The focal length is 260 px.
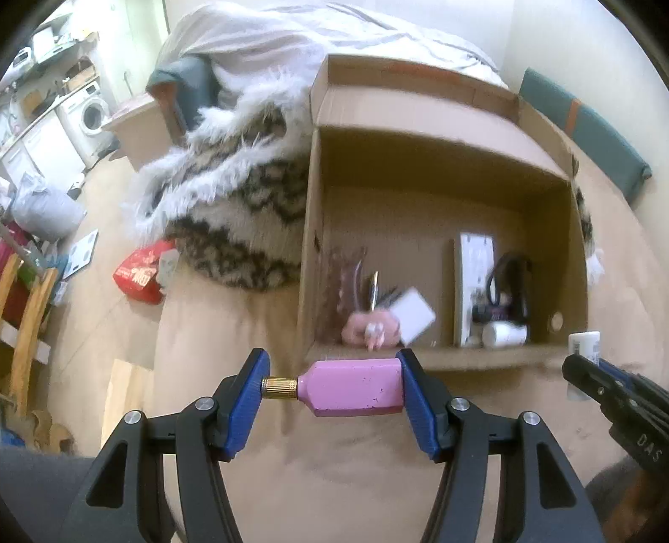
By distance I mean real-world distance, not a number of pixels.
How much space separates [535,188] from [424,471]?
31.8cm

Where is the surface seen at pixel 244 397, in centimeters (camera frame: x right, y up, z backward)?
(-3.0, -4.2, -7.7)

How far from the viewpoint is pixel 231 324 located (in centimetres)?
25.6

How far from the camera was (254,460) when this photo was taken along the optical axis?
0.18 metres

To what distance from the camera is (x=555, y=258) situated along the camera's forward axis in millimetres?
222

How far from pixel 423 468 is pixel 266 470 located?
14.5 cm

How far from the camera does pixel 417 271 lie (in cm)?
27.0

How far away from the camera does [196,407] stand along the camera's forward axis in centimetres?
6.6

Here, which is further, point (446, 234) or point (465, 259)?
point (446, 234)

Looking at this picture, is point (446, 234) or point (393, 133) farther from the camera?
point (446, 234)

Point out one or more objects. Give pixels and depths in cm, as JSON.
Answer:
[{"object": "cardboard box", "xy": [307, 233], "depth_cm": 17.3}, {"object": "red packet", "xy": [140, 273], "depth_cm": 71.4}]

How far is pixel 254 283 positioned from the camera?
10.94 inches

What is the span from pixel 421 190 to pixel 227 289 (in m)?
0.25

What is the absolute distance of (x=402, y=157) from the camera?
0.22 m

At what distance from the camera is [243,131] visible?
253 millimetres

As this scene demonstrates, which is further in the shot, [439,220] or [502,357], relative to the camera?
[439,220]

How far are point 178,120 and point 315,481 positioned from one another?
55.2 centimetres

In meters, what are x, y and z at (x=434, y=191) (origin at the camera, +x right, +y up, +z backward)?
(0.116, 0.093, -0.278)
